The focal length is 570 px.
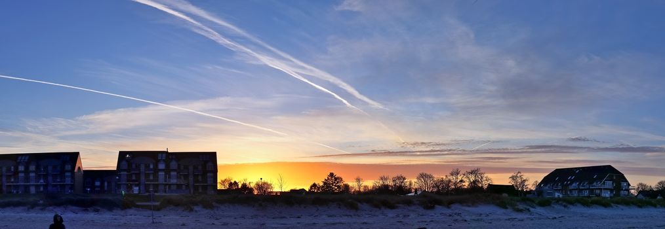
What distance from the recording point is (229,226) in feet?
137

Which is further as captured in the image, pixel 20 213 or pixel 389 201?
pixel 389 201

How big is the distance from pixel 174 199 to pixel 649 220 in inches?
1880

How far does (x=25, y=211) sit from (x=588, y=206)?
2490 inches

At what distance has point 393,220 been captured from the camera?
50.0 metres

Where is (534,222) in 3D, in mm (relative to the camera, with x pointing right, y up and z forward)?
(17921, -9614, 50594)

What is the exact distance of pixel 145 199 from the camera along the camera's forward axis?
2511 inches

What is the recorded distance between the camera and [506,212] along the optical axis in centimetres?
6069

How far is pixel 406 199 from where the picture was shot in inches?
2392

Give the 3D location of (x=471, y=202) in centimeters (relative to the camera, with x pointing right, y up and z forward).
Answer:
(1526, -971, 6284)

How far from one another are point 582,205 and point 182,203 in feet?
162

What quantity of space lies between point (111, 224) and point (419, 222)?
2402 centimetres

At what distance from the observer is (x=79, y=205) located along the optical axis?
4978 centimetres

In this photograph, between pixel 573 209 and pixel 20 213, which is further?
pixel 573 209

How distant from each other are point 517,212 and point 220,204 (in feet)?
104

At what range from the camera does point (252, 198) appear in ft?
185

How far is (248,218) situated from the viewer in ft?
165

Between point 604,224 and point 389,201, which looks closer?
point 604,224

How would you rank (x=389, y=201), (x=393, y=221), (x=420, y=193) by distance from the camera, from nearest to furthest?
(x=393, y=221), (x=389, y=201), (x=420, y=193)

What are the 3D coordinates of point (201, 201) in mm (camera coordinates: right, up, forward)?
(-12482, -8311, 54219)

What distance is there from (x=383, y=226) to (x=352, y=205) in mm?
14664

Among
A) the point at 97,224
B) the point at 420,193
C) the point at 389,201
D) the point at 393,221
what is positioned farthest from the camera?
the point at 420,193

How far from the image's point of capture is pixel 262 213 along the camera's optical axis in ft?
174
